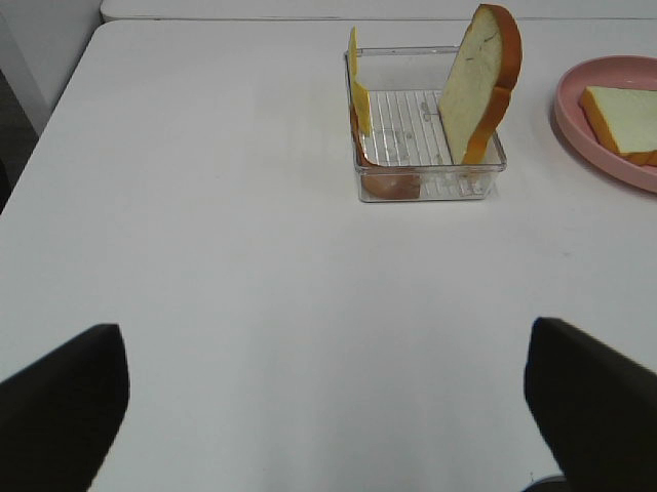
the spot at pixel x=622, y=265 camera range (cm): 43.3
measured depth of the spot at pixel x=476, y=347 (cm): 38.2
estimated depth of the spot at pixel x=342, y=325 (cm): 39.2
